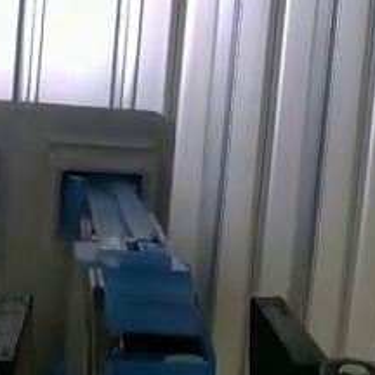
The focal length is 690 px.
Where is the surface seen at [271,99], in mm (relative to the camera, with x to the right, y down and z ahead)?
(34, -36, 284)

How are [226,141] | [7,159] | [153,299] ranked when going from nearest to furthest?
[153,299] < [7,159] < [226,141]

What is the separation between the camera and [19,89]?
26.8cm

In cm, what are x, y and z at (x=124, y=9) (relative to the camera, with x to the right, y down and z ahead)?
(-2.5, -7.2, 27.0)

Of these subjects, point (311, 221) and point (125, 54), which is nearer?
point (125, 54)

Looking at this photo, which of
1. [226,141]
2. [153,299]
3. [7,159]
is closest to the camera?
[153,299]

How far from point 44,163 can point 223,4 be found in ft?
0.32

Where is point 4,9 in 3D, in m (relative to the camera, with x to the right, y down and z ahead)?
(-0.073, -0.071, 0.262)

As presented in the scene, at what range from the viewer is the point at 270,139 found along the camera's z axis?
287 mm

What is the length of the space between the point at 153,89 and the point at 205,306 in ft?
0.30

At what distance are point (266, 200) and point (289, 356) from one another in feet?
0.56

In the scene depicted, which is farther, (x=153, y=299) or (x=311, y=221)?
(x=311, y=221)

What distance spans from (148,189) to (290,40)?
0.09 metres

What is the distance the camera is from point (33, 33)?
26.6cm

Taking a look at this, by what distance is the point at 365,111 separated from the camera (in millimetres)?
291

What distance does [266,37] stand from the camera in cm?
28.0

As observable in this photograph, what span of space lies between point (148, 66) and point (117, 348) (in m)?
0.17

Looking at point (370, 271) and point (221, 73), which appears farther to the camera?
point (370, 271)

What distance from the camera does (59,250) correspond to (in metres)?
0.27

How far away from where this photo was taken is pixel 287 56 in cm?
28.2

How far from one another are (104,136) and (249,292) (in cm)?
8.9

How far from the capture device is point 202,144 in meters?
0.28

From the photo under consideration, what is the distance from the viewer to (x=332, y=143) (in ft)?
0.95
